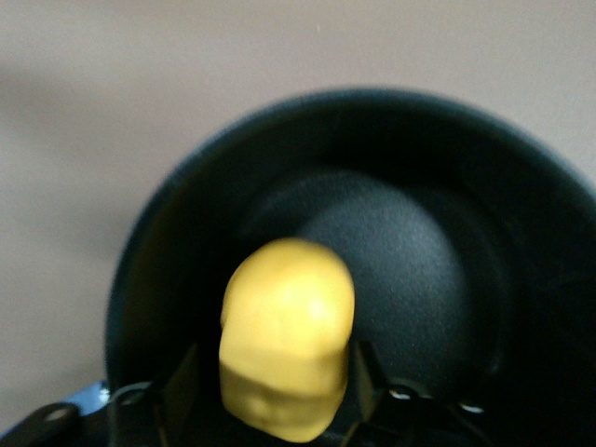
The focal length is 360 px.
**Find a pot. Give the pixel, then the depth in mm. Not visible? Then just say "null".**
[419, 280], 187 mm

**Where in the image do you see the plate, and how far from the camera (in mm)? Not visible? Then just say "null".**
null

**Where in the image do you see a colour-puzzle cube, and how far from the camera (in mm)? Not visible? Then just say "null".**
null

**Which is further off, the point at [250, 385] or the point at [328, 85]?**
The point at [328, 85].

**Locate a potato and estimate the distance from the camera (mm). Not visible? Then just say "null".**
[287, 330], 141 mm

